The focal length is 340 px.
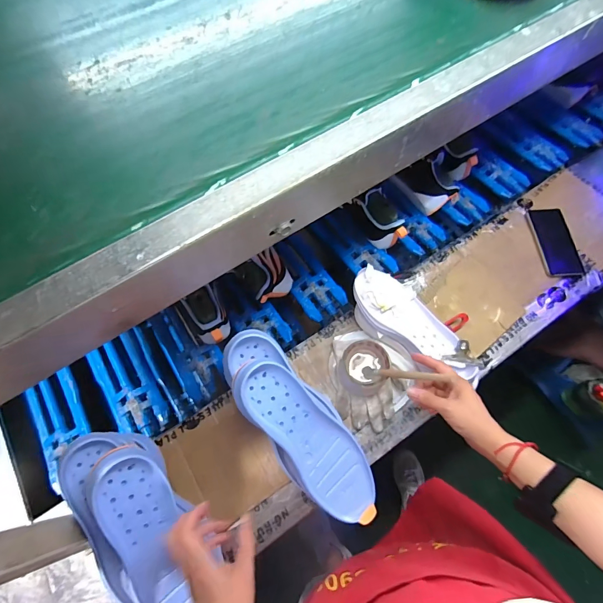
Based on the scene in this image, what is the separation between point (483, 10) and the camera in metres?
0.46

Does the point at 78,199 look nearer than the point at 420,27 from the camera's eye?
Yes

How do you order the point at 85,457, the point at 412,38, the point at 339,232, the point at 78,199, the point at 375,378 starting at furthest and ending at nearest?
the point at 339,232
the point at 375,378
the point at 85,457
the point at 412,38
the point at 78,199

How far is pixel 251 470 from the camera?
1.866ft

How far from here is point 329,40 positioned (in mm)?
422

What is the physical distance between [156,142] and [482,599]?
0.58 metres

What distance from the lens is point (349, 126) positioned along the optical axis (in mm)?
357

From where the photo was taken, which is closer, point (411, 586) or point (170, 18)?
point (411, 586)

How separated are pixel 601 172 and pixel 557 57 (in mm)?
825

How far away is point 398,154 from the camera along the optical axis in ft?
1.32

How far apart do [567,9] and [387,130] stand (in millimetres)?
325

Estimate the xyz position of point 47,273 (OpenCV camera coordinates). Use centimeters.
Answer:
(-22.0, -2.4, 29.7)

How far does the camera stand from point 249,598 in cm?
36.4

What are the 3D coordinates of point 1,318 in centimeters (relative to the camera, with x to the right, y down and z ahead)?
(-24.5, 1.4, 27.9)

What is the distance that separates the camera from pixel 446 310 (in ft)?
2.15

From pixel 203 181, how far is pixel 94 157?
123 mm

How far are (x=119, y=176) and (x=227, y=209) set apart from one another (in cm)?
12.4

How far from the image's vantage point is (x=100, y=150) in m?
0.36

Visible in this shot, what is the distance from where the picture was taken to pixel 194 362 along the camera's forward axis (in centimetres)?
67.6

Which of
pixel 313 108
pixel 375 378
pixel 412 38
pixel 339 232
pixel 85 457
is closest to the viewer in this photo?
pixel 313 108

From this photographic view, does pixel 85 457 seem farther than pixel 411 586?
Yes

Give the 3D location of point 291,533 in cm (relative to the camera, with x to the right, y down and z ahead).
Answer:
(-3.0, 72.5, 107.2)

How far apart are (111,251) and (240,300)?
439 mm
